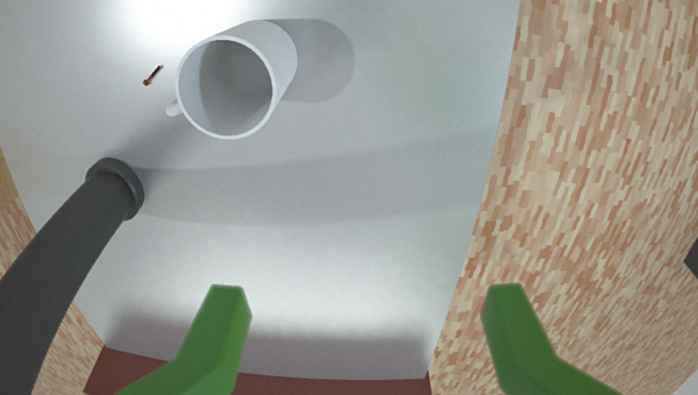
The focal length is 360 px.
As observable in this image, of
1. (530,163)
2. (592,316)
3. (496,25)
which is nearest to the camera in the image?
(496,25)

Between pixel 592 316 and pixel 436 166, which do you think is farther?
pixel 592 316

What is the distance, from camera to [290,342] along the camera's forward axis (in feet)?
1.956

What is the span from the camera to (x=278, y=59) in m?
0.265

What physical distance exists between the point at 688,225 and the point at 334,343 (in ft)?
6.443

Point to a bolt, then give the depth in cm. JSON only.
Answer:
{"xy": [151, 76], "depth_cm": 33.6}

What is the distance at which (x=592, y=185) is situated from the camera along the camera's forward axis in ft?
3.901

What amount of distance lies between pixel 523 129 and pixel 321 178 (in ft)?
3.016

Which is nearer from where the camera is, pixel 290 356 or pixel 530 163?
pixel 290 356

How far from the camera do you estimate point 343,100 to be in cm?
36.0

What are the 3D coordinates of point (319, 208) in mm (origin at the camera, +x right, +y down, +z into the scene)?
(-36, 14, 435)

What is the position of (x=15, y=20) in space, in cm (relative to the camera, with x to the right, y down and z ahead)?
(-43.4, -22.1, 28.5)

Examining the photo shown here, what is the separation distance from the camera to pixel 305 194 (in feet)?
1.390

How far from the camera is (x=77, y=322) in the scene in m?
1.815

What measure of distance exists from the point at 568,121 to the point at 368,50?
1028 mm

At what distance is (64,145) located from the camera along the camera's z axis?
38.7 centimetres

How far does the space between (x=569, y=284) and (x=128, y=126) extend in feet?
5.982

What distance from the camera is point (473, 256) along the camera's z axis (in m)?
1.384

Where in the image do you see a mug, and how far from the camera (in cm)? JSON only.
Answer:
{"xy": [234, 79], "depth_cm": 34.3}
